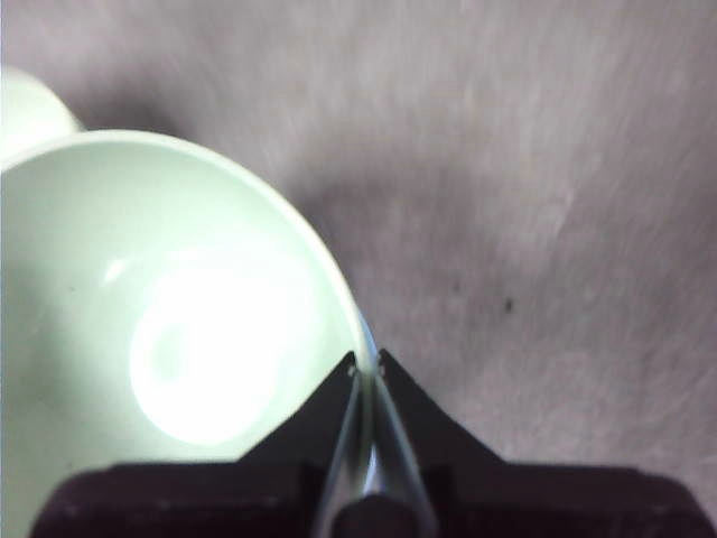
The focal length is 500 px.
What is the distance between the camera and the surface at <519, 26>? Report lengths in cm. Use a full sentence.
The surface at <519, 26> is at a depth of 25.3cm.
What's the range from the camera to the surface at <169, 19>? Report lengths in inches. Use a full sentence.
The distance from the camera to the surface at <169, 19> is 12.0in.
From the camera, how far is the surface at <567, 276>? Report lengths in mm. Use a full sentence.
In camera coordinates, the surface at <567, 276> has a depth of 219mm.
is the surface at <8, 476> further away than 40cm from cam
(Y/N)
N
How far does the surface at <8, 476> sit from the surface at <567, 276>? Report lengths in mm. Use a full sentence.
The surface at <567, 276> and the surface at <8, 476> are 213mm apart.
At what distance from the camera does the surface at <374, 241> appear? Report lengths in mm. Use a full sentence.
The distance between the lens and the surface at <374, 241> is 243mm.
